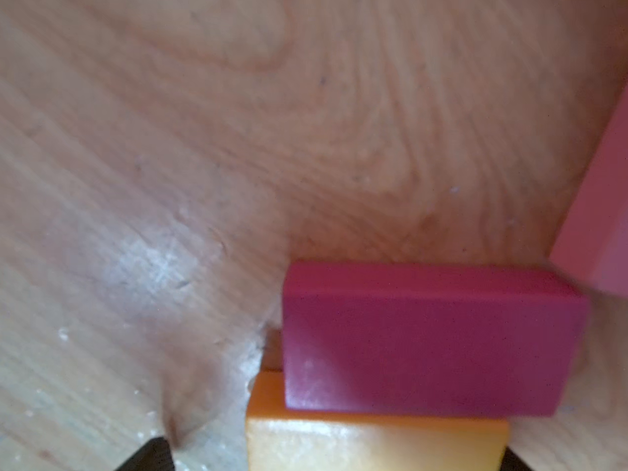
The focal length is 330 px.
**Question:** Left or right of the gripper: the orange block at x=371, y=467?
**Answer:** Right

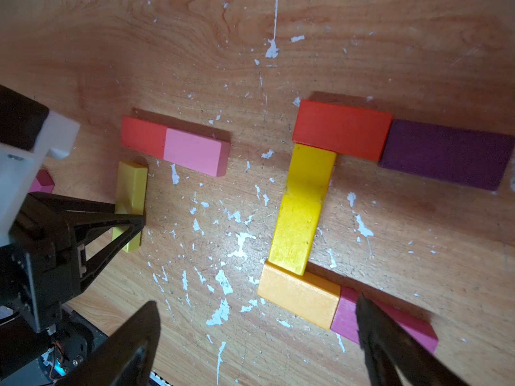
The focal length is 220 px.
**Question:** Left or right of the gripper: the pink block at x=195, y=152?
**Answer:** Left

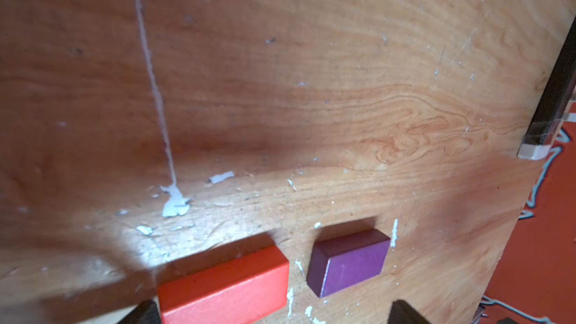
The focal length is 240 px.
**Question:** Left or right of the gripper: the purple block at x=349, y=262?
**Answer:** Right

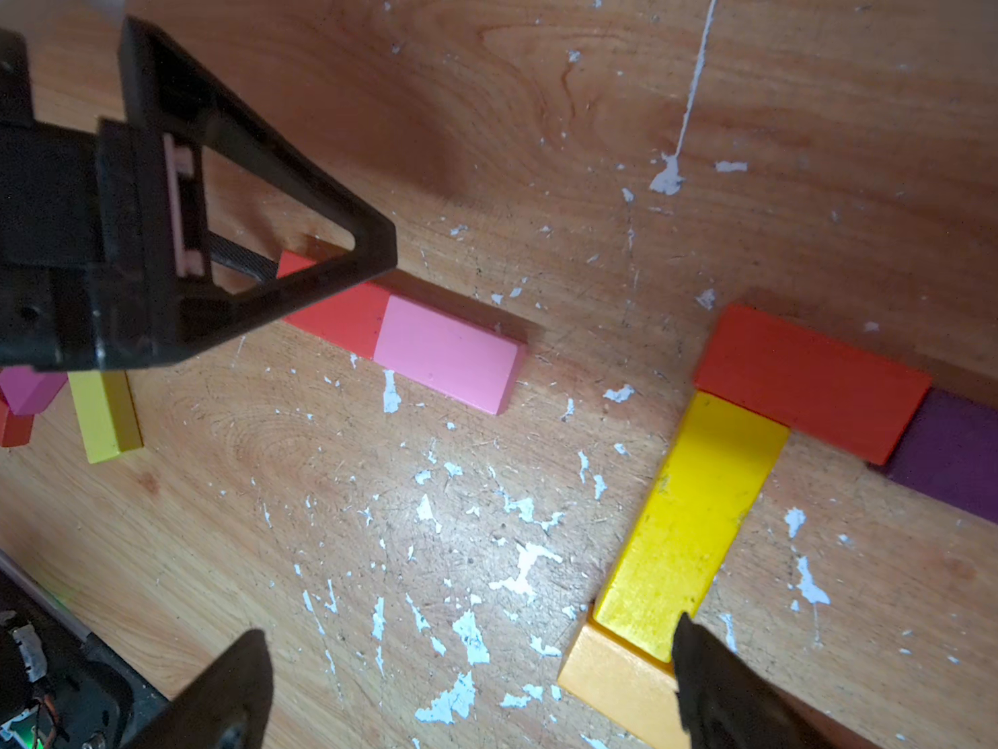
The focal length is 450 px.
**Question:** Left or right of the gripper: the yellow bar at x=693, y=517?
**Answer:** Right

